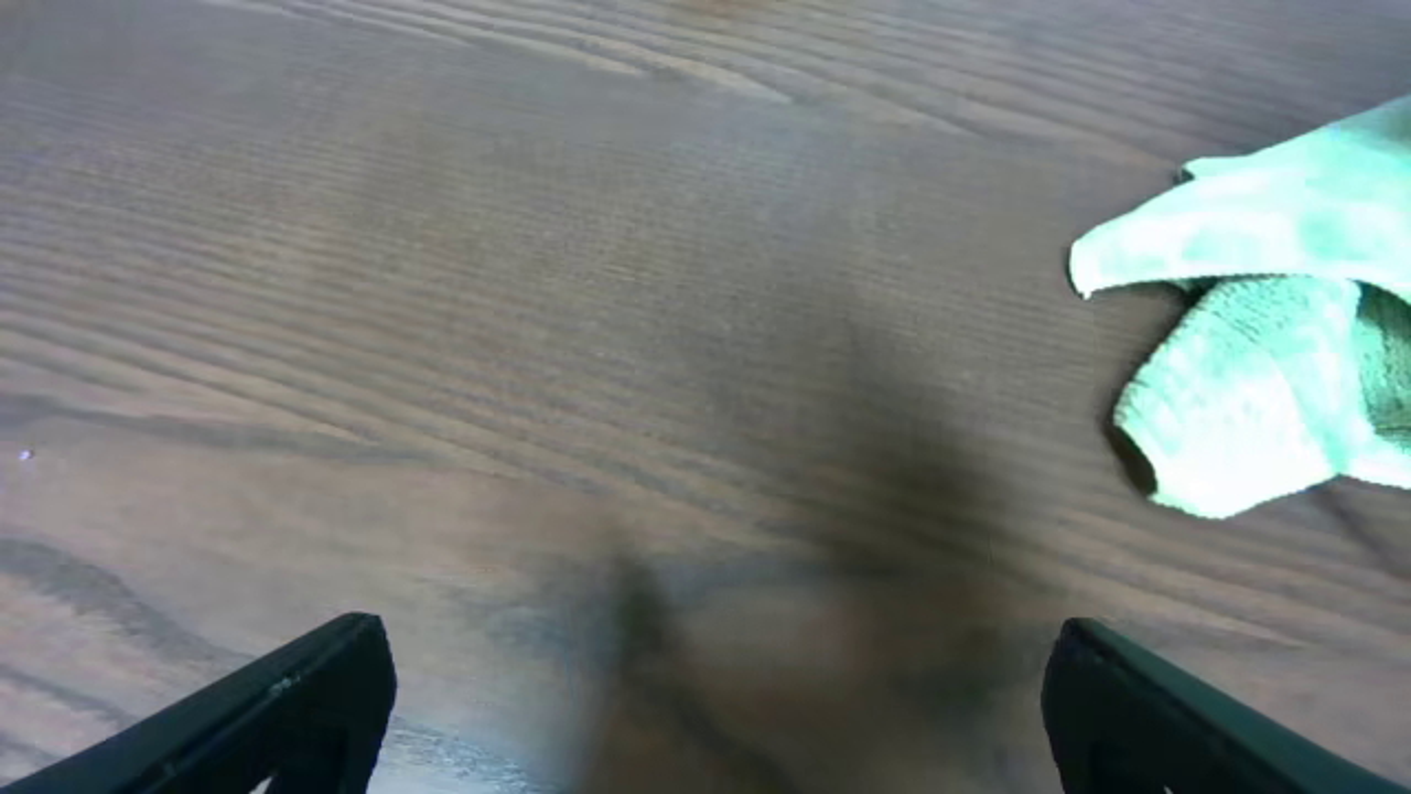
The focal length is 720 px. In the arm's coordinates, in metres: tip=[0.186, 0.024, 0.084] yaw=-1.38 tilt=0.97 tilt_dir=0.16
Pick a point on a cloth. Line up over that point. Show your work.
Cloth: at (1266, 400)
Spot straight below the gripper: (688, 723)
Error right in the image ≈ 0.167 m
Error up in the image ≈ 0.086 m
Image right, in the arm's axes = (cos(yaw), sin(yaw)) = (cos(-1.38), sin(-1.38)) = (0.190, -0.982)
Image up, in the arm's axes = (-sin(yaw), cos(yaw)) = (0.982, 0.190)
Move = error right × image right + error up × image up = 0.167 × (0.190, -0.982) + 0.086 × (0.982, 0.190) = (0.116, -0.148) m
Target = tip + move = (0.186, 0.024) + (0.116, -0.148) = (0.302, -0.124) m
Distance to move = √(0.116² + (-0.148)²) = 0.188 m
Lined up to begin with (within 0.02 m)? 0.188 ≥ 0.02, so no
